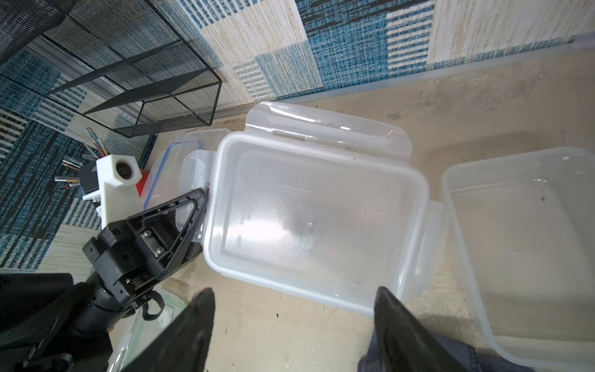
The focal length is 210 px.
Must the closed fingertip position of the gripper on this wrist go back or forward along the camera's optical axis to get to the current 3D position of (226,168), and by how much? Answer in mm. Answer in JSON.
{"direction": "forward", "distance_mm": 123}

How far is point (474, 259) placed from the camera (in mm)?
287

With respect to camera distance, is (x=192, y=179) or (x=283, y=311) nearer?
(x=192, y=179)

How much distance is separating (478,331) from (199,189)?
1.210 ft

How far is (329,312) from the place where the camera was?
33.3cm

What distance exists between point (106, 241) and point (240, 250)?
12.2cm

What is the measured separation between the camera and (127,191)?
0.222 m

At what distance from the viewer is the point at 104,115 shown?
0.679 m

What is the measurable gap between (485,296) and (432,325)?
7.6 cm

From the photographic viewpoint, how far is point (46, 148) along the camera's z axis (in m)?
0.569

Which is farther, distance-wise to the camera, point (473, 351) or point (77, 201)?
point (77, 201)

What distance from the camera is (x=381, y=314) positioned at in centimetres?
8.9

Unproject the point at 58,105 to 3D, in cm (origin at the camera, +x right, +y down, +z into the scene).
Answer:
(-66.0, -20.6, 58.5)

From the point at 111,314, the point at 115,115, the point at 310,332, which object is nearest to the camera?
the point at 111,314

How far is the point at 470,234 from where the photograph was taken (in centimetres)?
30.0

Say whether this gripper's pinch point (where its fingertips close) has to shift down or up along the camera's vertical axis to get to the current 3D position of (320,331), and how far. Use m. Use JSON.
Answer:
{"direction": "down", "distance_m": 0.163}

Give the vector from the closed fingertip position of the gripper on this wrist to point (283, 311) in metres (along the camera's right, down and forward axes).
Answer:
(-0.019, 0.153, 0.265)

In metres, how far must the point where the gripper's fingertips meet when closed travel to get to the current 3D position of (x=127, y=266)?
0.182

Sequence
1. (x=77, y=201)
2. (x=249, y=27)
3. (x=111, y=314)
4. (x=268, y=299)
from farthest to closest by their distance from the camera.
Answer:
(x=77, y=201) → (x=249, y=27) → (x=268, y=299) → (x=111, y=314)

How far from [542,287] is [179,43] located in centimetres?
75.7

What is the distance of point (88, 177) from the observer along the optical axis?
0.222 m

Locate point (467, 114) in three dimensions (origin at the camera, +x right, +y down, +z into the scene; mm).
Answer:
(297, -111, 358)

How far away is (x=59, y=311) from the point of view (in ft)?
0.641

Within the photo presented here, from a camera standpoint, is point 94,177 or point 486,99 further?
point 486,99

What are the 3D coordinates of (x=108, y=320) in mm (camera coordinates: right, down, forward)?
(-188, 129, 212)

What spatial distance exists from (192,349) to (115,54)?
2.418 feet

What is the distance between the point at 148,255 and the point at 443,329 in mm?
359
